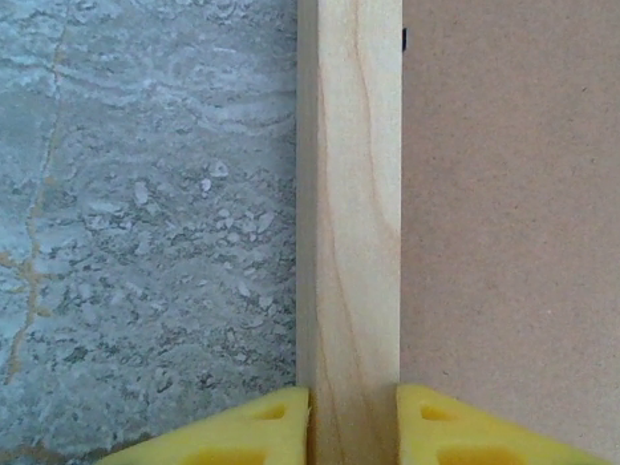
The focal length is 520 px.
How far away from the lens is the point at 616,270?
0.11 m

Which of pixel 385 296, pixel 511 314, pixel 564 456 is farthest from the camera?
pixel 511 314

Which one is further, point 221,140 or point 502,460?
point 221,140

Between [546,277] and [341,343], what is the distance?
0.171 feet

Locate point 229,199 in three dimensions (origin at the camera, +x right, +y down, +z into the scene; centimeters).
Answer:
(-1.5, -0.6, 9.6)

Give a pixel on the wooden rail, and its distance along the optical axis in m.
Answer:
(351, 168), 0.083 m

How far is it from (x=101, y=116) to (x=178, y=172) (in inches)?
0.60

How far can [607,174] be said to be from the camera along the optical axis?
0.364 feet

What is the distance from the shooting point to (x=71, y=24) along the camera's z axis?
0.286ft

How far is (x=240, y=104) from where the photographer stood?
0.10 m

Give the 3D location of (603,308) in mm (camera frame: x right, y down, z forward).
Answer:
(65, 17, 112)

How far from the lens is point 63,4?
0.09 meters

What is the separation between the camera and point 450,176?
10.2cm

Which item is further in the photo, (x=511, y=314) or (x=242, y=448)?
(x=511, y=314)

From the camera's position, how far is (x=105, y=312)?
0.09 m

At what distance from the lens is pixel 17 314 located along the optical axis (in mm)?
87

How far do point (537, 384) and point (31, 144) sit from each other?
0.11 metres

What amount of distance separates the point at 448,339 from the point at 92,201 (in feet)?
0.23
